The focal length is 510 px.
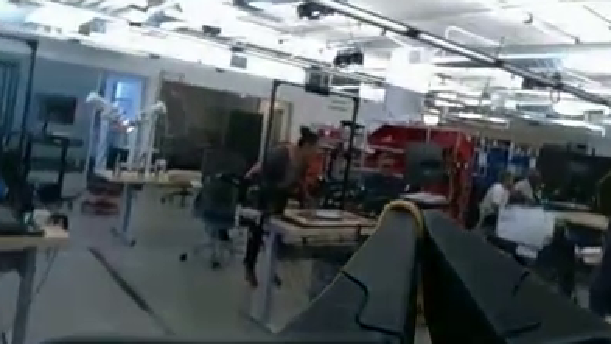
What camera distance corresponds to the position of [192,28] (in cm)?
510.1

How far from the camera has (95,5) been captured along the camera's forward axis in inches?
197.96

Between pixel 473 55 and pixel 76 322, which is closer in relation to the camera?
pixel 76 322

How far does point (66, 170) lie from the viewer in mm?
5143

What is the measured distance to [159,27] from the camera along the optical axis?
200.55 inches

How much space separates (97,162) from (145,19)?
4.799 ft

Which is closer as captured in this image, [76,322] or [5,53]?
[76,322]

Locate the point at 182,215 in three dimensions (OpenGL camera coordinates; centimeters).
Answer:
(-135.5, -48.2, -595.7)

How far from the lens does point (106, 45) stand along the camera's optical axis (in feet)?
16.741

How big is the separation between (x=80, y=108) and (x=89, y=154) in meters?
0.455

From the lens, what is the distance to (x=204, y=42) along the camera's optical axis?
5126 mm

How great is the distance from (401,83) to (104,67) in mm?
2907

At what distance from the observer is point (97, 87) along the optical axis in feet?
16.793

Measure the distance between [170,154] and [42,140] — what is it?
3.777 ft

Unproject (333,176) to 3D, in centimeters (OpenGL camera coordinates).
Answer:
(24.5, -3.5, -419.1)

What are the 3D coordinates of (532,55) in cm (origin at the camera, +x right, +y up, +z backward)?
(222.0, 114.0, -462.1)

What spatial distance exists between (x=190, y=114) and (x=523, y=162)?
128.34 inches

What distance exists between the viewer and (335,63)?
5.170m

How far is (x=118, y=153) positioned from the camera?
517.2 centimetres

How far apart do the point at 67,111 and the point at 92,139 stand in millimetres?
341
